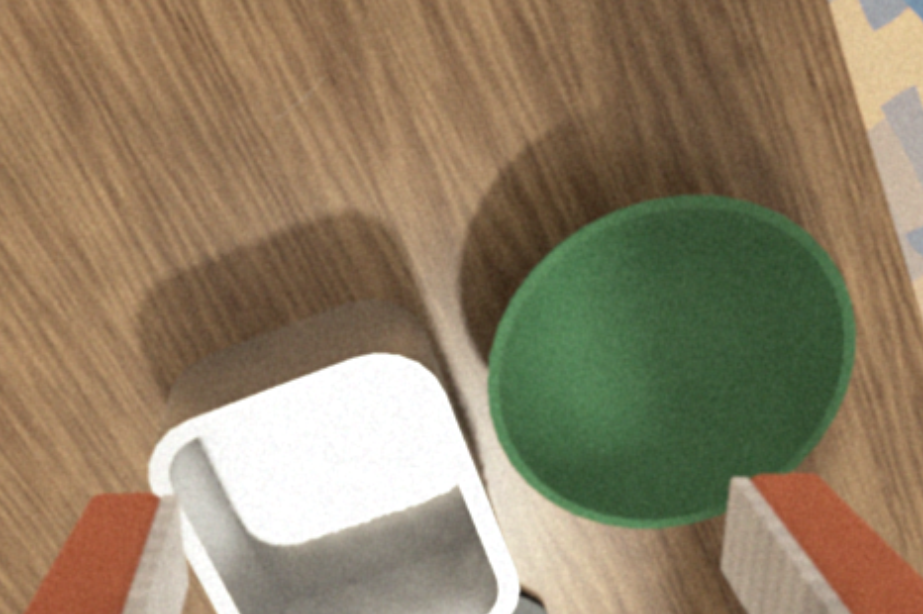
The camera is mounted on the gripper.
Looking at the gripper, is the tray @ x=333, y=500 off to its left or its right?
left

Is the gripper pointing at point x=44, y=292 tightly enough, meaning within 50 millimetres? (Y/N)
N

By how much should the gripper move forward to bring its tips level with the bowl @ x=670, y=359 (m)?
0.145 metres

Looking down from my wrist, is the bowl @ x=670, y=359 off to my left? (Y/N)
N

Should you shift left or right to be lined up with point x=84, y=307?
left

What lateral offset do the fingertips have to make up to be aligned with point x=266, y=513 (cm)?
left: 3.6 centimetres

